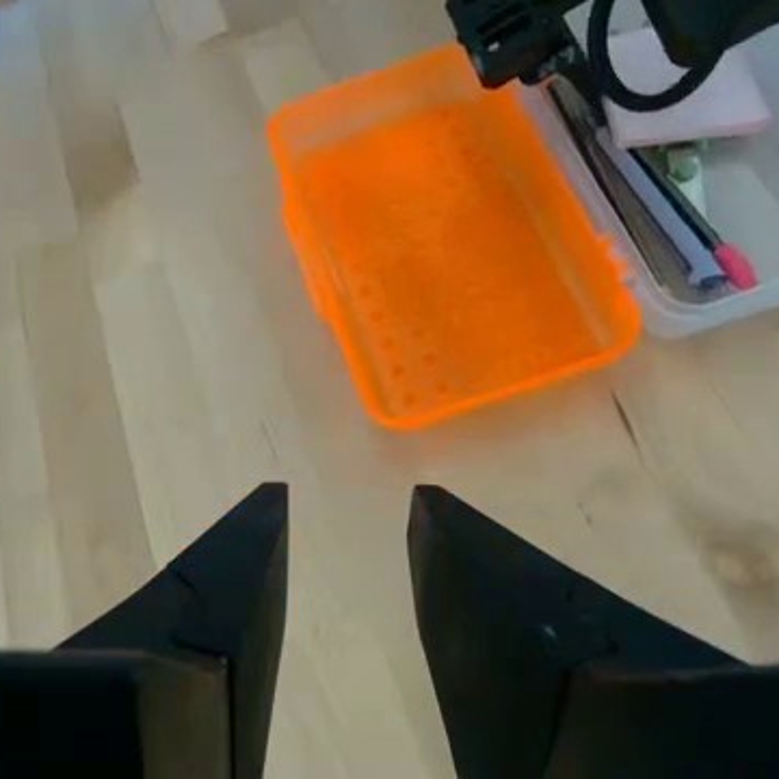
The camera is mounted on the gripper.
How wide must the gripper open to fit around the orange perforated lid at (x=470, y=295)?
1: 6 inches 2: 11 inches
1: 6 inches
